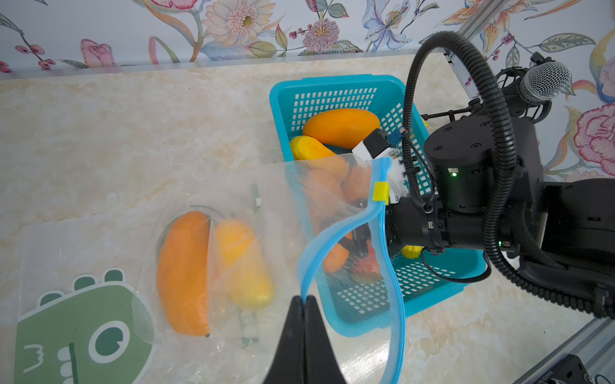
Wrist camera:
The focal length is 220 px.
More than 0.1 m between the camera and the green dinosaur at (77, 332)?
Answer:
yes
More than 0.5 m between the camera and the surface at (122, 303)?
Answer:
no
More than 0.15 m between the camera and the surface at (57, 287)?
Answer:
yes
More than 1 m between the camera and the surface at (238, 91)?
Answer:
no
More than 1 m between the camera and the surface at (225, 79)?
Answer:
no
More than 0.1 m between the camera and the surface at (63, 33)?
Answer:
yes
